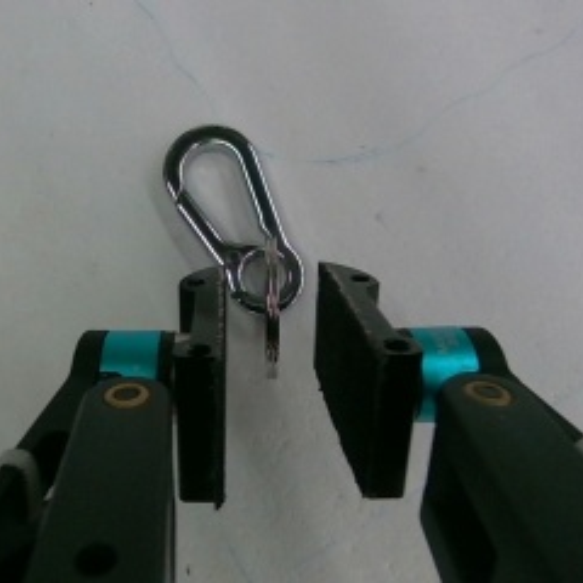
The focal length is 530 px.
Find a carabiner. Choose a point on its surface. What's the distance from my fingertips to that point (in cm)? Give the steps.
Where the fingertips would meet: pixel (259, 321), depth ≈ 11.2 cm
Carabiner: pixel (205, 139), depth ≈ 12.9 cm
Ahead = object depth - fingertip depth = 12.9 - 11.2 = 1.7 cm
Right of the fingertips ≈ -1.2 cm
Down from the fingertips ≈ -4.3 cm
Total distance = √(ahead² + right² + down²) = √(1.7² + (-1.2)² + (-4.3)²) = 4.8 cm
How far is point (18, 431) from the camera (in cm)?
12.7
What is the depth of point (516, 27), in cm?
12.8
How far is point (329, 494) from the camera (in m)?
0.122
